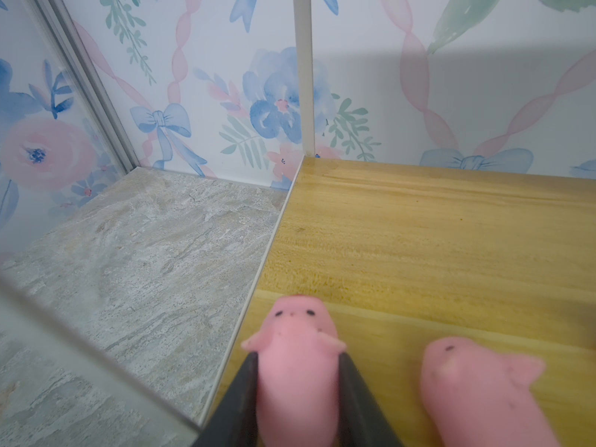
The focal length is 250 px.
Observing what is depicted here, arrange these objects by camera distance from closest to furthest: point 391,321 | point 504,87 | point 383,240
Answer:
point 391,321, point 383,240, point 504,87

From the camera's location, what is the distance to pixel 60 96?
46.2cm

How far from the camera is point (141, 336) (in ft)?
0.950

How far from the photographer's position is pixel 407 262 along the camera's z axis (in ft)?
0.470

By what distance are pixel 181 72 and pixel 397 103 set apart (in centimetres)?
36.4

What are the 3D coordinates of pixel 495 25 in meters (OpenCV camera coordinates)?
(0.225, -0.212, 0.286)

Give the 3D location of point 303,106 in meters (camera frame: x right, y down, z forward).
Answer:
(0.004, -0.091, 0.207)

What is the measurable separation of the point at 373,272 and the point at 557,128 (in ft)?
1.230

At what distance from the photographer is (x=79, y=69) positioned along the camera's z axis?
0.464 metres

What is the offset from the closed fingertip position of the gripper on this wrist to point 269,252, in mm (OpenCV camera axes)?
(-16, -34, 58)

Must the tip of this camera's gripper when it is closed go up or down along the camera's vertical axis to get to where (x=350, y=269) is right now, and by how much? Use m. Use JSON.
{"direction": "up", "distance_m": 0.026}

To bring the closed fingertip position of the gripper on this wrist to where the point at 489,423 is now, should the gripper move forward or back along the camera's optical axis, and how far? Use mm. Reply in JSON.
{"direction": "back", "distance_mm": 22}

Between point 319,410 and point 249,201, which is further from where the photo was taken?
point 249,201

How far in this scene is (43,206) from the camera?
46.5 cm

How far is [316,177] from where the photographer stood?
20.9 cm

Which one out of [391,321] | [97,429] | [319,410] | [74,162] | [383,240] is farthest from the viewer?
[74,162]

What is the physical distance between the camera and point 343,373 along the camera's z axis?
0.260ft

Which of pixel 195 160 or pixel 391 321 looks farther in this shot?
pixel 195 160

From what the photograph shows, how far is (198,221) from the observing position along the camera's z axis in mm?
429

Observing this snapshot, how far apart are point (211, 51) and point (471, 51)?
367mm

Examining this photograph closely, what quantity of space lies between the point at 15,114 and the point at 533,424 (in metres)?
0.666

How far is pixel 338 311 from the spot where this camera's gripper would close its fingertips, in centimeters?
3.8

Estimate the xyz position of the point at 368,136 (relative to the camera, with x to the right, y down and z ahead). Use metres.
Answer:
(0.113, -0.131, 0.404)

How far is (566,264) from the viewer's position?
13.9 cm

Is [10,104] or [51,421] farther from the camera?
[10,104]

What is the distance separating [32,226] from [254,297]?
56.1 centimetres

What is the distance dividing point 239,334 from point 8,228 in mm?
556
